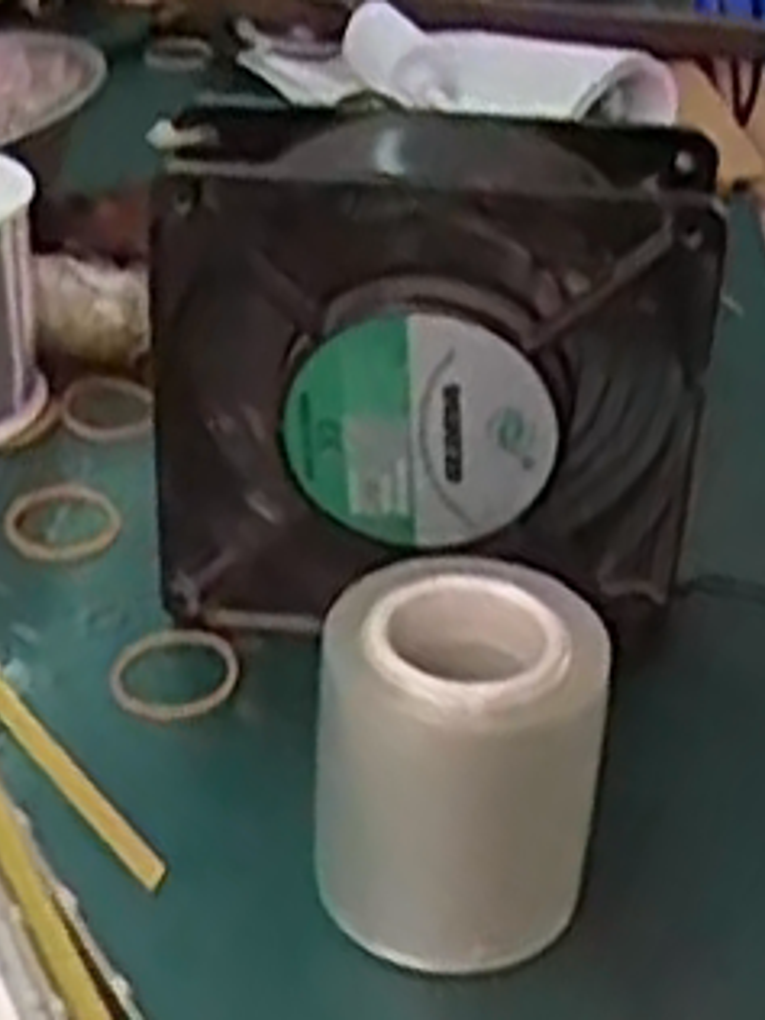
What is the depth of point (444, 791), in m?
0.348
